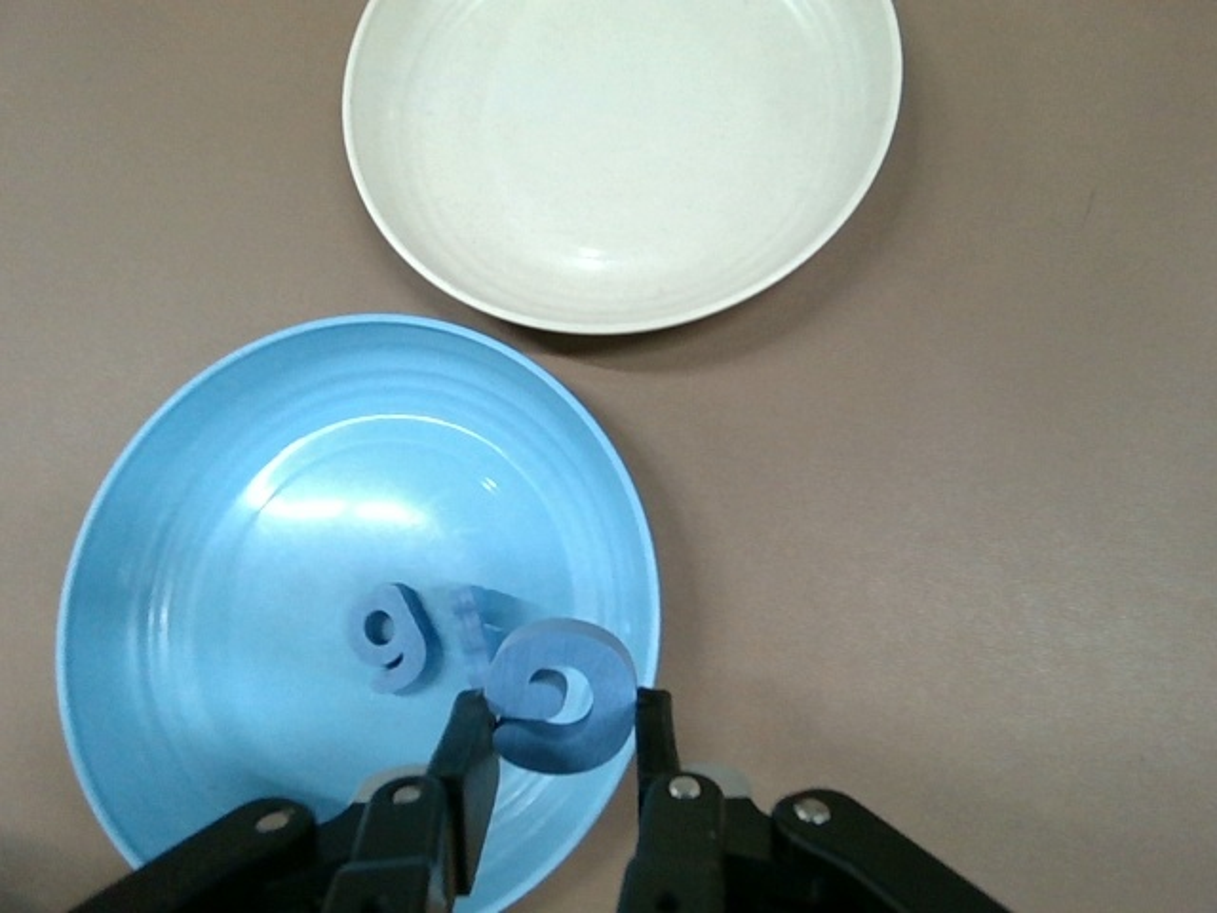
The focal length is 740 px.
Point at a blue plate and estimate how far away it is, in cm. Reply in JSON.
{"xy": [352, 455], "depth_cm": 26.5}
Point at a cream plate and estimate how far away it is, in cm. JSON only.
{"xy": [590, 166], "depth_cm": 27.8}
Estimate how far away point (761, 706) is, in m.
0.24
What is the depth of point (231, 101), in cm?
30.8
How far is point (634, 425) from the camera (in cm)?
26.1
